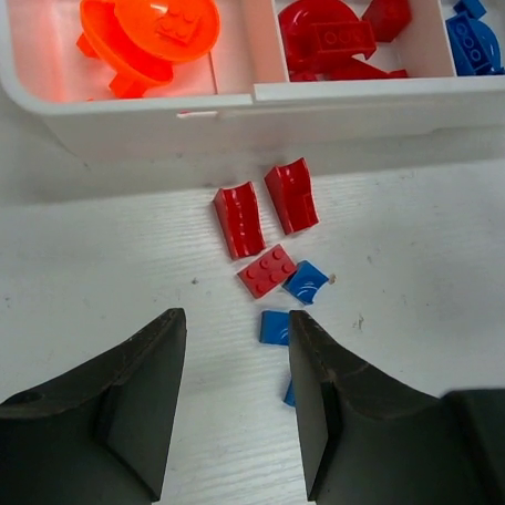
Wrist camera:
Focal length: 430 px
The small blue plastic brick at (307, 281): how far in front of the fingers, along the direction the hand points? 49 millimetres
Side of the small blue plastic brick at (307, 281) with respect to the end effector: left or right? right
